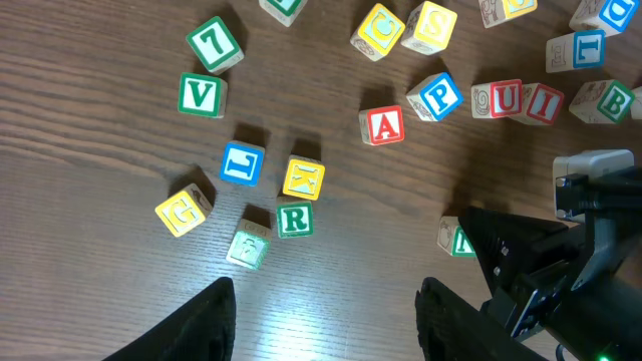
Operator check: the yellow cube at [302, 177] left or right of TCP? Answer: My answer: left.
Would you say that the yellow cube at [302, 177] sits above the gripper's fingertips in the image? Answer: Yes.
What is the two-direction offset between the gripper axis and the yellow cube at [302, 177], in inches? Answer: It's 0.7 in left and 1.8 in down.
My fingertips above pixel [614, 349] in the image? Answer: Yes.
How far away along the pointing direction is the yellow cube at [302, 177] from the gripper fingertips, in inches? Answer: Around 6.8 in forward.
